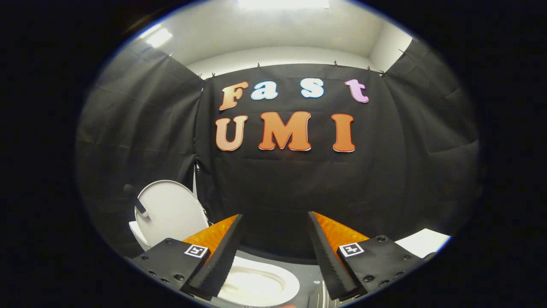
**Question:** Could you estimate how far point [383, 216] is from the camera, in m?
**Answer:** 0.835 m.

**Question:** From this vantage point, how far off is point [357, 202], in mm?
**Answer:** 935 mm.

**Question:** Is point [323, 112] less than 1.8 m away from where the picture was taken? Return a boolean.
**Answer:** True

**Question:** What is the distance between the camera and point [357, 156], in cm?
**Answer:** 96.4 cm.

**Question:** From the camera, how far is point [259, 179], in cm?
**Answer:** 114.1 cm.

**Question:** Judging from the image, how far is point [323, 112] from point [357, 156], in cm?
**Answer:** 49.2 cm.

